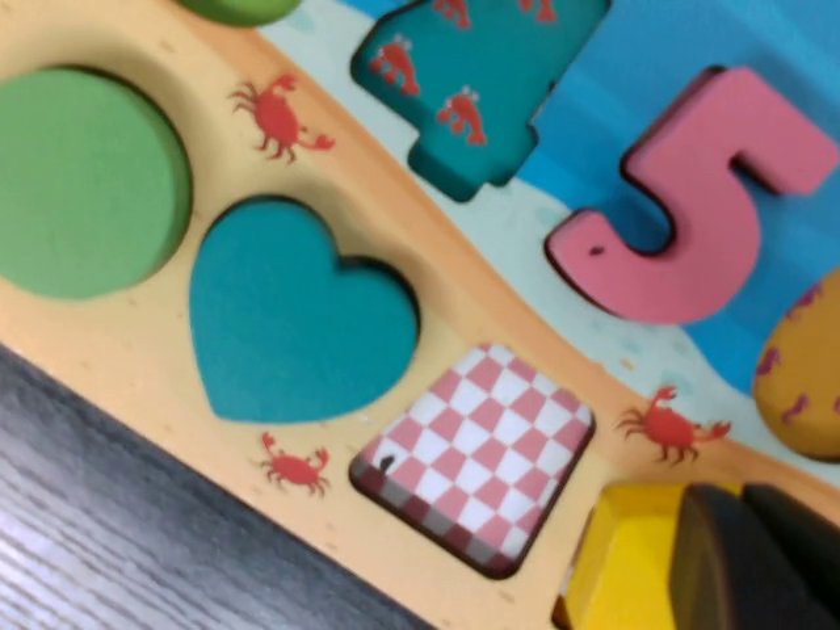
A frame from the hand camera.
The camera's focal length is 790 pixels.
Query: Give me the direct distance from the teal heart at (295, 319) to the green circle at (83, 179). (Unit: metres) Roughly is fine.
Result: approx. 0.04 m
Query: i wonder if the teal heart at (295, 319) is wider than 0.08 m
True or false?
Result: false
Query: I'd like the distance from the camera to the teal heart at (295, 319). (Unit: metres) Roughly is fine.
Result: approx. 0.12 m
